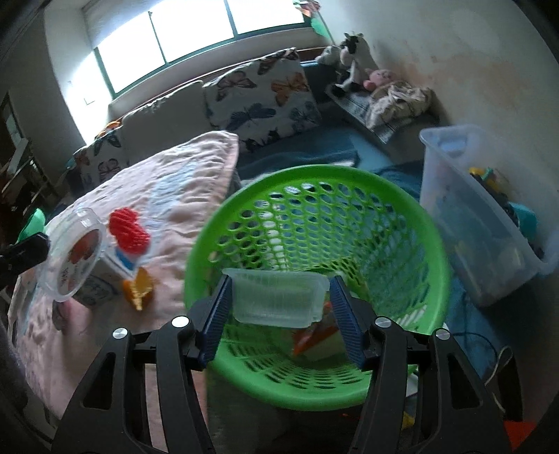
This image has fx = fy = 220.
1. Find out if the orange scrap at pixel x=138, y=286 is farther than 120 mm from the camera
Yes
2. How far off is the orange scrap at pixel x=138, y=286 from the spot at x=235, y=59?
1887 mm
3. Give me the depth of the spot at x=171, y=313.
186 mm
4. The spot at x=171, y=313 is how far from the spot at x=147, y=145?
1184 mm
